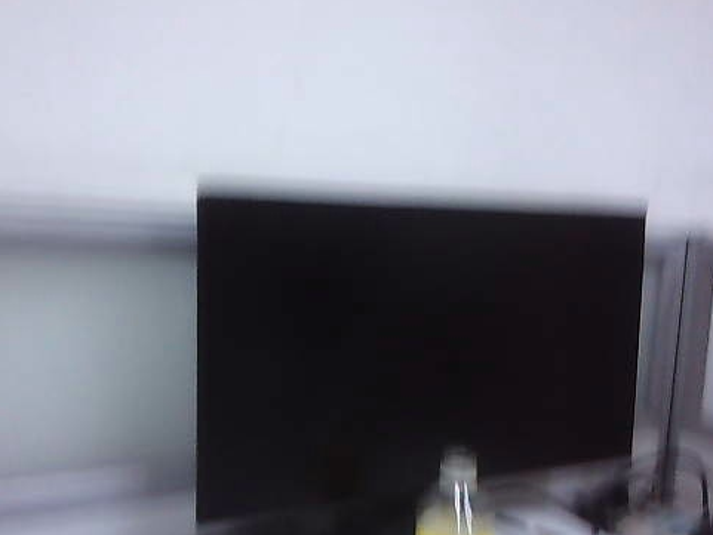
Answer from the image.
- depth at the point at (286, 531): 0.708 m
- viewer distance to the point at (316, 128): 0.721 m
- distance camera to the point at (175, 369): 0.683 m
